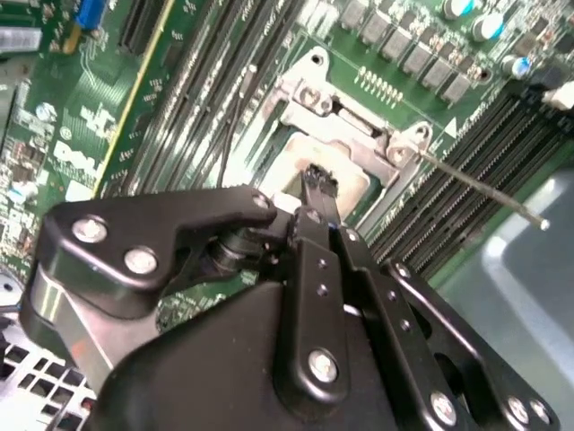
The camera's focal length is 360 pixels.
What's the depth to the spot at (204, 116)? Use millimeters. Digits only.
156

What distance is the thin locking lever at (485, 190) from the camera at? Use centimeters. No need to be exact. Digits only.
11

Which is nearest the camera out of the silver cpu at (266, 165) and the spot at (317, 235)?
spot at (317, 235)

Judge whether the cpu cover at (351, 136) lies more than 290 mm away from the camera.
No

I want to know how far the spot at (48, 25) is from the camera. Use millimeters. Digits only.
122

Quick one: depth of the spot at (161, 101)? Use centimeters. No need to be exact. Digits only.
15

